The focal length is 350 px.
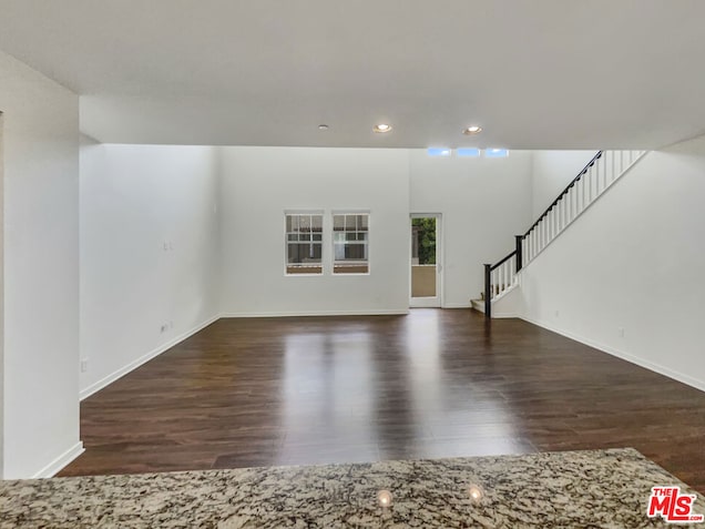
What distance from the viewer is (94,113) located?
279 centimetres

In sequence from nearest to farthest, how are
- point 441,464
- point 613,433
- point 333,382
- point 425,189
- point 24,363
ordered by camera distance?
1. point 441,464
2. point 24,363
3. point 613,433
4. point 333,382
5. point 425,189

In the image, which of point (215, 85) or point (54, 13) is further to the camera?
point (215, 85)

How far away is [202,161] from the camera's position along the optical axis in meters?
6.22

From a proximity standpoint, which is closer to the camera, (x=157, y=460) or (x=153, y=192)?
(x=157, y=460)

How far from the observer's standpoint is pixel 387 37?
181cm

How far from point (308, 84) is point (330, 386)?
280 centimetres

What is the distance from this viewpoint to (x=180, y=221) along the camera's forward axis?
534 centimetres

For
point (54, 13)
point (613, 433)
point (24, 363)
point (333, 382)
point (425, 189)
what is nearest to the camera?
point (54, 13)

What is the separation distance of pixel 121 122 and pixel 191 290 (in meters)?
3.38

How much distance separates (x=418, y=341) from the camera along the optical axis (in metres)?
5.38

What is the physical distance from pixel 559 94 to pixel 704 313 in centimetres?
285

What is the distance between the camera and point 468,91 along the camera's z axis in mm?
2445

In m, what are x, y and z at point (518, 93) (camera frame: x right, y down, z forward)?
(1.19, -1.22, 2.48)

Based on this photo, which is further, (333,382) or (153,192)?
(153,192)

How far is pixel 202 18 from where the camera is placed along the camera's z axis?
5.47ft

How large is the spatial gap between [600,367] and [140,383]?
205 inches

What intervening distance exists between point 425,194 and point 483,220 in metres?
1.54

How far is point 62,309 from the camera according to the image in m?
2.34

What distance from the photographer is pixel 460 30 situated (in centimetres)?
176

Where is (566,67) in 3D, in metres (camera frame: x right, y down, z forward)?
(1.31, -1.20, 2.11)

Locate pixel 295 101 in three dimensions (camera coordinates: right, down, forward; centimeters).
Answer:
(-43, -122, 259)

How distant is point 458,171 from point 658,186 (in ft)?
15.2
